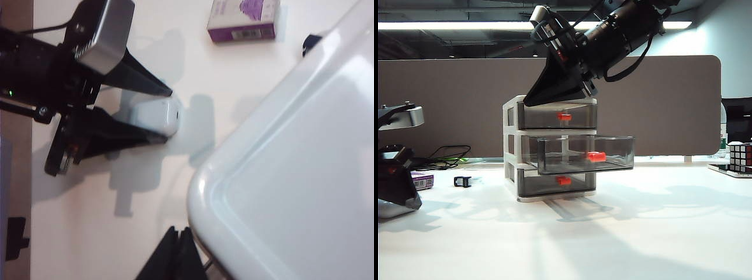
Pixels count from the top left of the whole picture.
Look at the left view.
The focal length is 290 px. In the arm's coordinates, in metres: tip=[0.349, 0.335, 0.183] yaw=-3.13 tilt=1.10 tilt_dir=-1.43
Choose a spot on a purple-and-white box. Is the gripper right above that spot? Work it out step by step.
Purple-and-white box: pixel (243, 15)
Going straight down, the gripper lands at: (245, 273)
Gap right in the picture ≈ 0.015 m
Gap up in the picture ≈ 0.249 m
Picture right, in the arm's axes = (cos(yaw), sin(yaw)) = (cos(-3.13), sin(-3.13)) = (-1.000, -0.012)
Picture up, in the arm's axes = (-sin(yaw), cos(yaw)) = (0.012, -1.000)
Move = gap right * picture right + gap up * picture up = 0.015 * (-1.000, -0.012) + 0.249 * (0.012, -1.000) = (-0.012, -0.249) m
Goal = tip + move = (0.349, 0.335) + (-0.012, -0.249) = (0.337, 0.086) m
Length of the move = sqrt((-0.012)^2 + (-0.249)^2) = 0.249 m
Lined up (within 0.02 m)? 0.249 >= 0.02, so no
